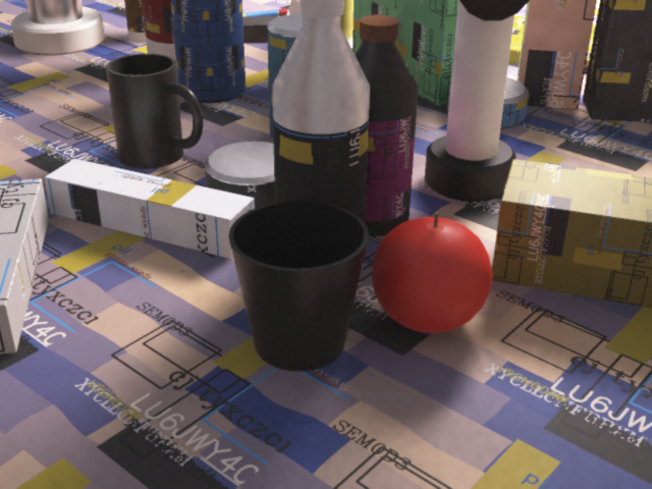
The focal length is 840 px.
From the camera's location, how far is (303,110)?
568mm

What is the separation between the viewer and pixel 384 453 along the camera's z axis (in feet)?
1.622

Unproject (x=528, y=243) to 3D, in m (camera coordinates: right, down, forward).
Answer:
(0.150, 0.000, 0.628)

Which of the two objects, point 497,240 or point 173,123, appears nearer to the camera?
point 497,240

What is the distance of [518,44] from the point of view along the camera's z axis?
1.103 m

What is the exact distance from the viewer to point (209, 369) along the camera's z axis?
55.8 cm

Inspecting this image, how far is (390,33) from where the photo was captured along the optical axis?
64.1cm

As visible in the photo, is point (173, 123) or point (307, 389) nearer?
point (307, 389)

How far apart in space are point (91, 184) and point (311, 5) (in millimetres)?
267

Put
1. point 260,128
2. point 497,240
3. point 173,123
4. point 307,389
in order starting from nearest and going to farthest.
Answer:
point 307,389, point 497,240, point 173,123, point 260,128

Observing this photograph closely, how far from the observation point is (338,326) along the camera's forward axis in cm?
54.6

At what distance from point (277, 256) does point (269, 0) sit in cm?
86.1

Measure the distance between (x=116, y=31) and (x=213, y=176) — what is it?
566mm

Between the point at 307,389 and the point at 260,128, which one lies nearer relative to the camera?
the point at 307,389

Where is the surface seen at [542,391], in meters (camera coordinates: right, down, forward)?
(0.139, 0.095, 0.544)

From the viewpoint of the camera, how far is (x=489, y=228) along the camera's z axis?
72.3 cm

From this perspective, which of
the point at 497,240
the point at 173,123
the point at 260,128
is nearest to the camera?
the point at 497,240

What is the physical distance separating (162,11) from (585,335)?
0.656 m

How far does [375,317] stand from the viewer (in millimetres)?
611

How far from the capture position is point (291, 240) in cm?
58.5

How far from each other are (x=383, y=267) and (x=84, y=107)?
0.525 metres

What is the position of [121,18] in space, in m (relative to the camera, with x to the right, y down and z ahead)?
(-0.306, -0.338, 1.254)

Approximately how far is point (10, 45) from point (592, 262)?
0.865m
